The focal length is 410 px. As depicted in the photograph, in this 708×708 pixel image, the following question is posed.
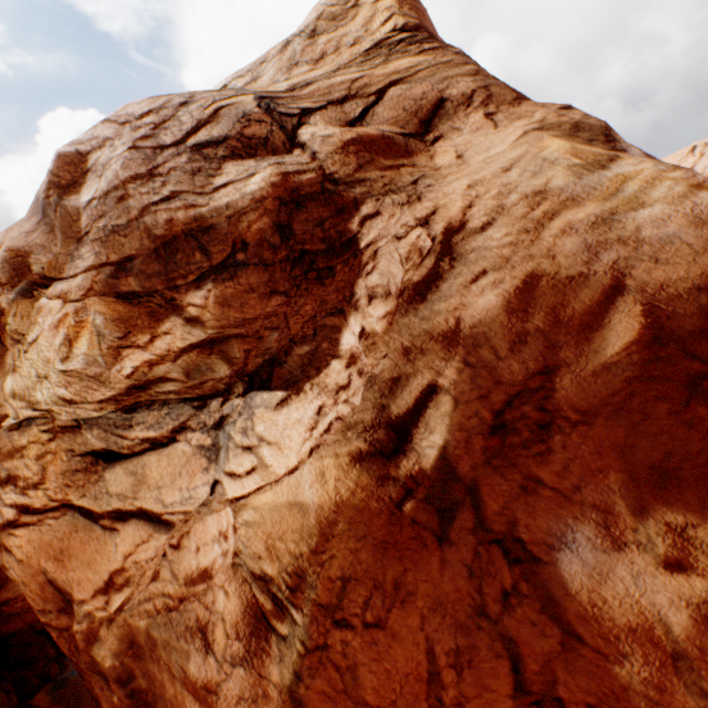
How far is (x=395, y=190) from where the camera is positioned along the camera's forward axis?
10121 millimetres

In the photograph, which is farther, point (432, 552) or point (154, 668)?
point (154, 668)

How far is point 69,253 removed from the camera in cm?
1204

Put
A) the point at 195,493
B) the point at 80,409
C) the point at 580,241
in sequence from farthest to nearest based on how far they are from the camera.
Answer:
the point at 80,409 → the point at 195,493 → the point at 580,241

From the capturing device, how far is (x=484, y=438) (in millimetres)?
7570

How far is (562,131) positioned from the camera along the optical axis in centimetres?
1038

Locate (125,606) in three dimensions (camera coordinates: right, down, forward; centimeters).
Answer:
(-471, 517, 818)

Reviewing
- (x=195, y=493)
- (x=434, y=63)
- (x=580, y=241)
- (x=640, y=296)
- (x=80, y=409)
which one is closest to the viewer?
(x=640, y=296)

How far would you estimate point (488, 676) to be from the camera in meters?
6.69

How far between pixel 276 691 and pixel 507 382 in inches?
256

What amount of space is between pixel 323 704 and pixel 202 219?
10192mm

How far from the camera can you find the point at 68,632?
29.9ft

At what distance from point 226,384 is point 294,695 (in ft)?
20.1

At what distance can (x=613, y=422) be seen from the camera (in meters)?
7.10

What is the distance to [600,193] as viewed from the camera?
8058 mm

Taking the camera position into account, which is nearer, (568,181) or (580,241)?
(580,241)

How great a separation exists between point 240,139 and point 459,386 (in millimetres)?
9283

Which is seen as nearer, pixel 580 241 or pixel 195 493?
pixel 580 241

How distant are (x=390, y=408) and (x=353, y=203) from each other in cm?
510

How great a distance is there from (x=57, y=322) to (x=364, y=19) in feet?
53.3

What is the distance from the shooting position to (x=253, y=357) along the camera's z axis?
9751 millimetres

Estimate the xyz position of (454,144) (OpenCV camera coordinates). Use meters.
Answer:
(2.78, -5.84, 11.62)

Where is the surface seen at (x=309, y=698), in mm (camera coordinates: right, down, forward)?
(-724, 5561, 6563)
